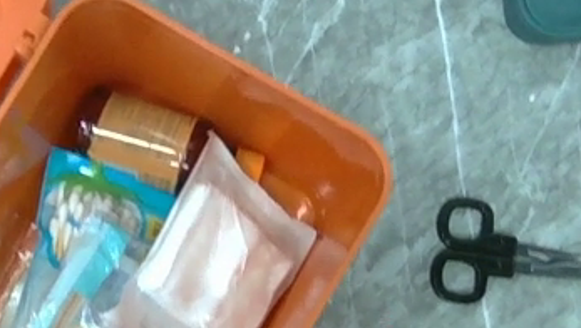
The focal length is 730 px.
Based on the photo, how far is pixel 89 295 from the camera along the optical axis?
33.0 centimetres

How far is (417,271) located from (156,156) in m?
0.17

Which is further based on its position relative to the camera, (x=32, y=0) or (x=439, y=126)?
(x=439, y=126)

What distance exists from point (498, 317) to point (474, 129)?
112 millimetres

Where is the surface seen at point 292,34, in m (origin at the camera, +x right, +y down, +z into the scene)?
(-0.001, -0.076, 0.449)

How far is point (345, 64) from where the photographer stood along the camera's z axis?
0.45 metres

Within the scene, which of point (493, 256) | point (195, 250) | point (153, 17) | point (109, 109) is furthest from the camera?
point (493, 256)

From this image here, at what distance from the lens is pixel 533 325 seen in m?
0.44

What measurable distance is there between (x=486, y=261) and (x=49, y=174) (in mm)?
253

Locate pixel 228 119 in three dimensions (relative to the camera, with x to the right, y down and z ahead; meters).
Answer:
(-0.033, -0.022, 0.374)

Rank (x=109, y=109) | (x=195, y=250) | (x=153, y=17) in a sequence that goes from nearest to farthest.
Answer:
(x=153, y=17) → (x=195, y=250) → (x=109, y=109)

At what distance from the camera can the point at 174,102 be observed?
0.39 meters

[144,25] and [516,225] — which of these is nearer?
[144,25]

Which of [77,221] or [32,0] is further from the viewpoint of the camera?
[77,221]

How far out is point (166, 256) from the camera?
0.34 metres

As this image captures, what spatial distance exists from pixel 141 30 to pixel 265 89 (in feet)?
0.20

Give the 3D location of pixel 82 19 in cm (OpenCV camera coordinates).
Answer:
(-9.1, -6.3, 31.6)

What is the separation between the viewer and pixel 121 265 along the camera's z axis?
343mm

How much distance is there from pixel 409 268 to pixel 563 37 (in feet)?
0.51

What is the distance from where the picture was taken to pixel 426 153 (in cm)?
44.8

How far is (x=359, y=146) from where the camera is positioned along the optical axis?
317 mm

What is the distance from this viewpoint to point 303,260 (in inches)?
15.72

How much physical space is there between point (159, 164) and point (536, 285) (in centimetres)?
23.3
